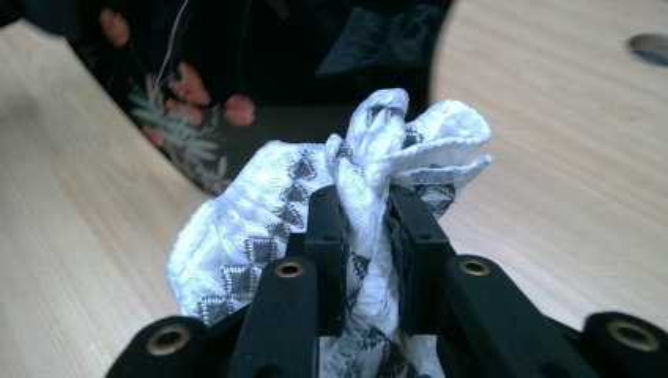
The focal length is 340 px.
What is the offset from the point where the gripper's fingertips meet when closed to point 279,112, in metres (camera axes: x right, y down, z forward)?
(-0.035, -0.046, 0.054)

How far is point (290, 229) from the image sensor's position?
95 mm

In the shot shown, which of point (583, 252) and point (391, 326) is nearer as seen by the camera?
point (391, 326)

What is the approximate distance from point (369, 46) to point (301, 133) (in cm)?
5.6

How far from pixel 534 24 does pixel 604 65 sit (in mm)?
76

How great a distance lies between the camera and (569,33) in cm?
31.8

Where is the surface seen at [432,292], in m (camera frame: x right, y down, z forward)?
(0.022, 0.023, 0.075)

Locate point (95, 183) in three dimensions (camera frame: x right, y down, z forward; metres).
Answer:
(-0.179, -0.005, 0.256)

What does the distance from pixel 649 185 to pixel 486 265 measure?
0.778 ft

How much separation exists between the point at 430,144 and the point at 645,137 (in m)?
0.252

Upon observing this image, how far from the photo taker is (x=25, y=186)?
0.258 meters

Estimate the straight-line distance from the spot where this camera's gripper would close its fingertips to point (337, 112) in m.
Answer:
0.064

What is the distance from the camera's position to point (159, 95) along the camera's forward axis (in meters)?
0.184

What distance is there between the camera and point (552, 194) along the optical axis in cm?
22.5

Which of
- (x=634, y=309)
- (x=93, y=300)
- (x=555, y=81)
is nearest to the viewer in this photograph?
(x=634, y=309)

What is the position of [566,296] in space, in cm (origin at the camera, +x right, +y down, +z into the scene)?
(13.0, 6.0, 18.9)

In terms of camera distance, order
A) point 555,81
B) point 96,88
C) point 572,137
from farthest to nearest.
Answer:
point 96,88 → point 555,81 → point 572,137

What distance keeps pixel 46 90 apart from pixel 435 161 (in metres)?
0.384

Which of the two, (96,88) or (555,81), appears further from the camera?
(96,88)

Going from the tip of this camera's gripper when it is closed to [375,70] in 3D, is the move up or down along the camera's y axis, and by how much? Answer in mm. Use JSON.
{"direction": "up", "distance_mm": 57}

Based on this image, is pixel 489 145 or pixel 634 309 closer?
pixel 634 309

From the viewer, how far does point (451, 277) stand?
66mm

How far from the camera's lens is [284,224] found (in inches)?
3.75

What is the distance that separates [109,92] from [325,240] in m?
0.188

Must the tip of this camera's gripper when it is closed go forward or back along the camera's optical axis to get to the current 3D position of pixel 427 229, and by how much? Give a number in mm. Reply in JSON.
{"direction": "back", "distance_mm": 35}

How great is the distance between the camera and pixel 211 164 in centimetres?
21.1

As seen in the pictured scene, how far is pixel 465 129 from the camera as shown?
0.322 feet
